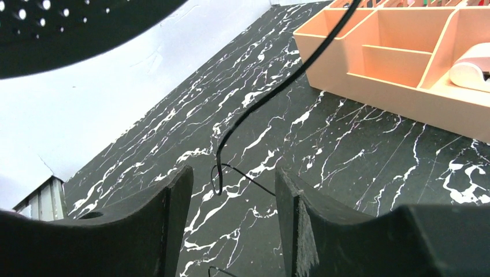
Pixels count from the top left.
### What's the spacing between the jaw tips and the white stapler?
~24.1 cm

